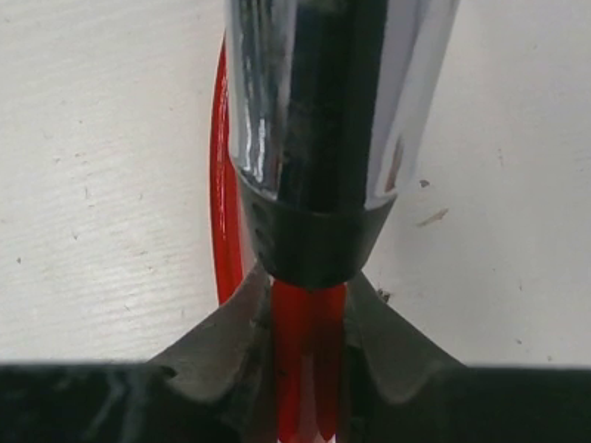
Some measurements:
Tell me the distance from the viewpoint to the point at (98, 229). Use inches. ~10.6 in
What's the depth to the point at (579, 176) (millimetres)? ~256 mm
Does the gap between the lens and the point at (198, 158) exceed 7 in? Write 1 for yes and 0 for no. 1
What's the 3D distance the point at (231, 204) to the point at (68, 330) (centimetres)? ~9.8 cm
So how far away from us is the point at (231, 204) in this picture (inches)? ~10.2 in
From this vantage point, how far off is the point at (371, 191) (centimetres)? ~7.7 cm
